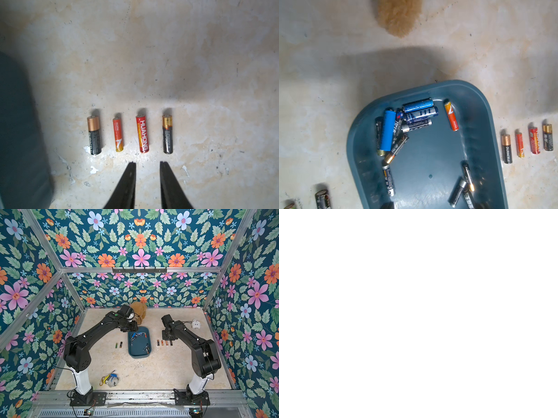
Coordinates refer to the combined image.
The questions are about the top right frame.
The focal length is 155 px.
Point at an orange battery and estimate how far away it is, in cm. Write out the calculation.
Position in the image: (451, 115)
Edges: (446, 99), (456, 130)
Apparent size = √((456 − 446)² + (130 − 99)²) = 33 px
Real size ≈ 4.8 cm
Depth = focal length × real size ÷ apparent size = 155 × 4.8 ÷ 33 = 22.5 cm
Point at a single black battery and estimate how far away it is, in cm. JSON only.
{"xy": [388, 179], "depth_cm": 21.3}
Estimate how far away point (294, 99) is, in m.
0.181
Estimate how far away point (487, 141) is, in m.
0.207
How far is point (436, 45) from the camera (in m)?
0.228
